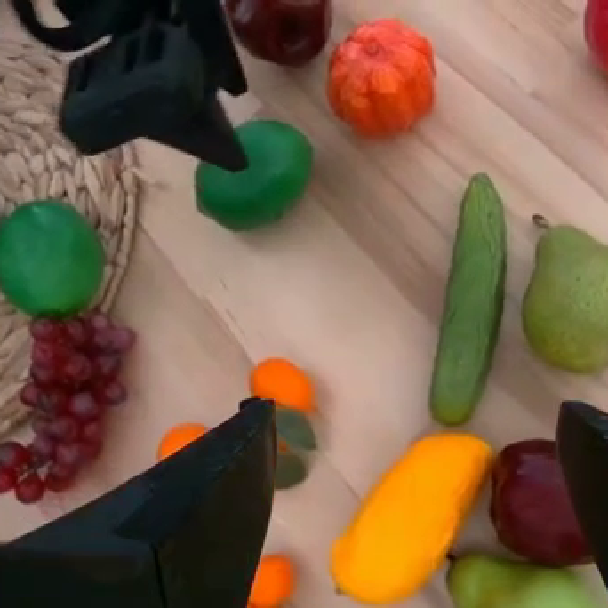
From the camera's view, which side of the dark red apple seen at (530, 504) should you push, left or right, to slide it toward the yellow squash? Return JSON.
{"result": "right"}

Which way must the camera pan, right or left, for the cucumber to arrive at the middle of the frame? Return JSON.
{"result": "right"}

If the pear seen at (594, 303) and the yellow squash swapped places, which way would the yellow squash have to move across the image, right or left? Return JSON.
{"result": "right"}

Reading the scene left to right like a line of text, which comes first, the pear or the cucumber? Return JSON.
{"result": "the cucumber"}

